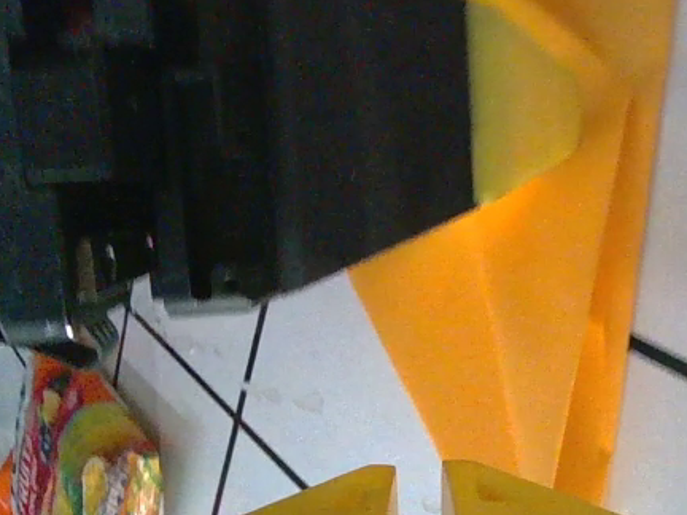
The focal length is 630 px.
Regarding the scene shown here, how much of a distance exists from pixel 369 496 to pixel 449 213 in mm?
49

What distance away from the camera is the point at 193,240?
0.104 metres

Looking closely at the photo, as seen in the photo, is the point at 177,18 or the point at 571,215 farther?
the point at 571,215

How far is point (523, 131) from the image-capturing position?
0.112 m

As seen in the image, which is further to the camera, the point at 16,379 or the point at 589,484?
the point at 16,379

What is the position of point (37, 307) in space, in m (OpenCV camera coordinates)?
(-0.041, 0.007, 0.088)

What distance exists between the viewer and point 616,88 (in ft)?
0.432

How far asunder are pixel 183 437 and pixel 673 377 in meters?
0.212

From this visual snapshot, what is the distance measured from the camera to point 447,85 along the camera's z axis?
4.05 inches

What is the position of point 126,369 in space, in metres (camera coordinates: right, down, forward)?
(-0.106, 0.055, 0.318)

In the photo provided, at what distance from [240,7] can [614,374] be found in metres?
0.106

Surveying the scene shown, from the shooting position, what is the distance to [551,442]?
0.481 feet

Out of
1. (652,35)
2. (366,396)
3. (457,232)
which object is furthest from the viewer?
(366,396)

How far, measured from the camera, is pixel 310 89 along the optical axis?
3.90 inches

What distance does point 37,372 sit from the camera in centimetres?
32.9

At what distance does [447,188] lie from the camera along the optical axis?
105 mm

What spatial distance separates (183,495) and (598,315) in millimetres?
211

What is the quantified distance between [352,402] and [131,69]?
5.25 inches

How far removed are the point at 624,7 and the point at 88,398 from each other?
0.273 metres

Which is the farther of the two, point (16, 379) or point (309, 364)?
point (16, 379)

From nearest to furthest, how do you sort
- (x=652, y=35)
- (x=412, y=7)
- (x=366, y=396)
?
(x=412, y=7), (x=652, y=35), (x=366, y=396)

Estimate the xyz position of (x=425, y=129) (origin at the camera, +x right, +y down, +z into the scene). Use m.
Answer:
(0.014, -0.021, 0.103)

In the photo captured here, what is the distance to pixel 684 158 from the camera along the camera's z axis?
0.124 m
